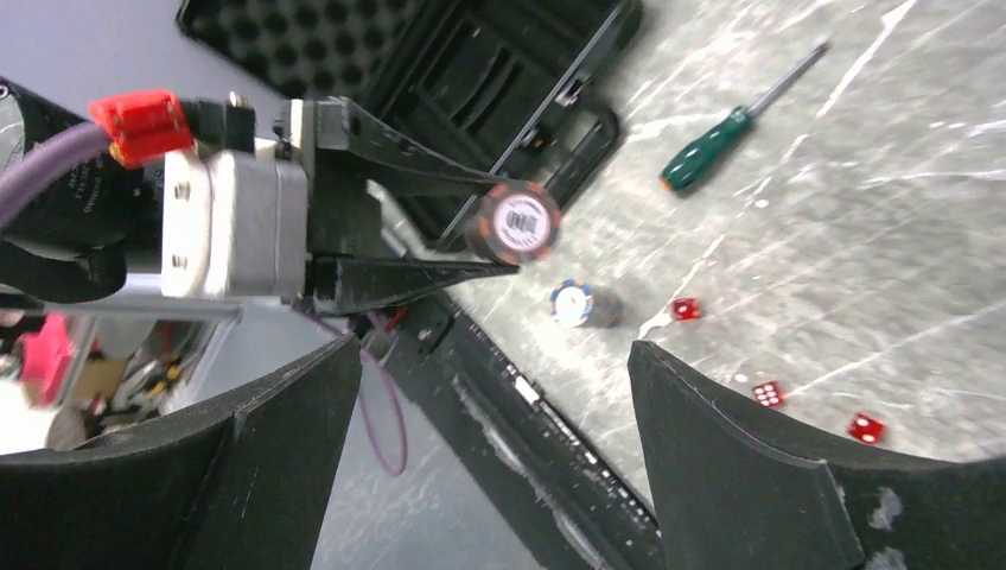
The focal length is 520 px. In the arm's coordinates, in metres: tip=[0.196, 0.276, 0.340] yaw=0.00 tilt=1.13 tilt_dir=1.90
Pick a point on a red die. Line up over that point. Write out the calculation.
Red die: at (864, 428)
Going straight down, the gripper lands at: (738, 357)
Error right in the picture ≈ 0.081 m
Error up in the picture ≈ -0.049 m
Picture right, in the arm's axes = (cos(yaw), sin(yaw)) = (cos(0.00), sin(0.00)) = (1.000, 0.000)
Picture up, in the arm's axes = (-sin(yaw), cos(yaw)) = (0.000, 1.000)
Move = error right * picture right + error up * picture up = 0.081 * (1.000, 0.000) + (-0.049) * (0.000, 1.000) = (0.081, -0.049) m
Goal = tip + move = (0.196, 0.276) + (0.081, -0.049) = (0.277, 0.227) m
Length of the move = sqrt(0.081^2 + (-0.049)^2) = 0.095 m
Already lined up (within 0.02 m)? 0.095 >= 0.02, so no
